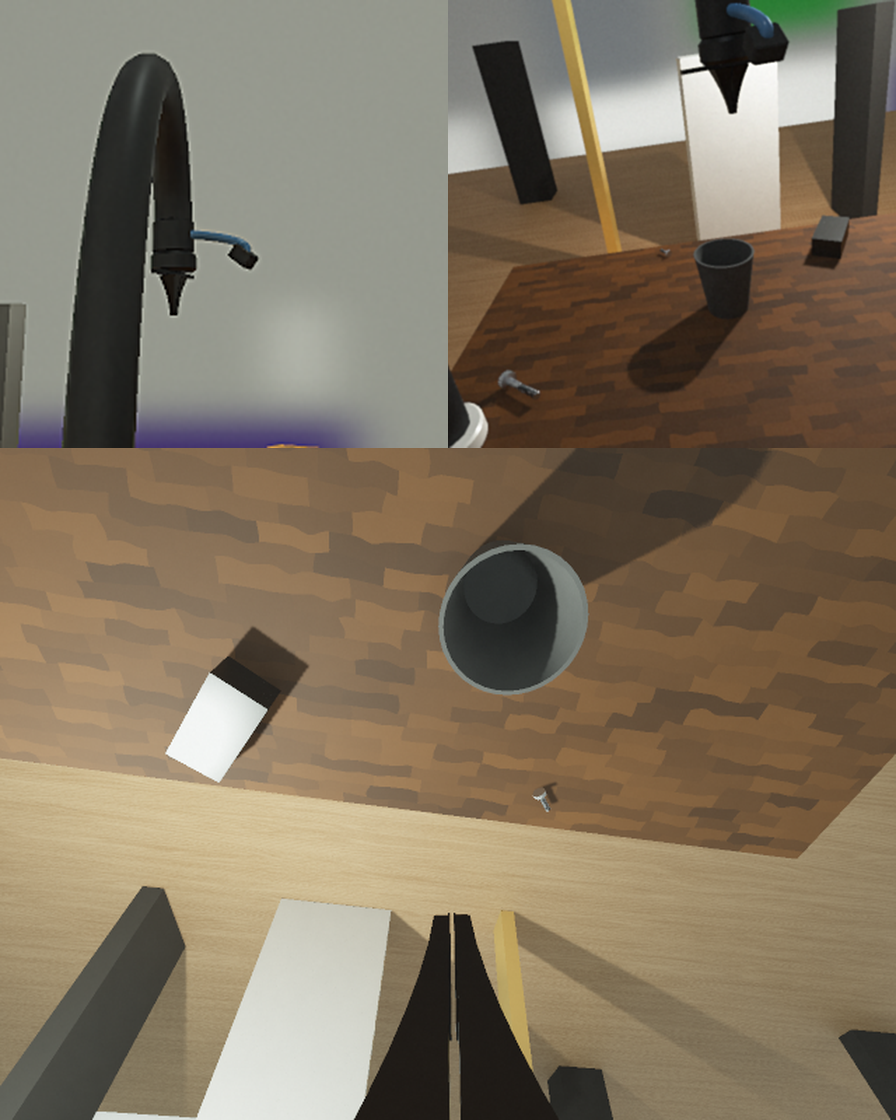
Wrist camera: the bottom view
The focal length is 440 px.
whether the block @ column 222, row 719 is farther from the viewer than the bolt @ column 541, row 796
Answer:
no
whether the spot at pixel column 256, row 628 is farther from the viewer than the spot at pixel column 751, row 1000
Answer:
no
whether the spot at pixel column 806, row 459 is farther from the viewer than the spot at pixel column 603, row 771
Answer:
no
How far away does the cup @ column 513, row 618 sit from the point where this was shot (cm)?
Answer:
approx. 36.4 centimeters
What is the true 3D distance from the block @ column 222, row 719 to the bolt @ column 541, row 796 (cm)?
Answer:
approx. 31.7 centimeters
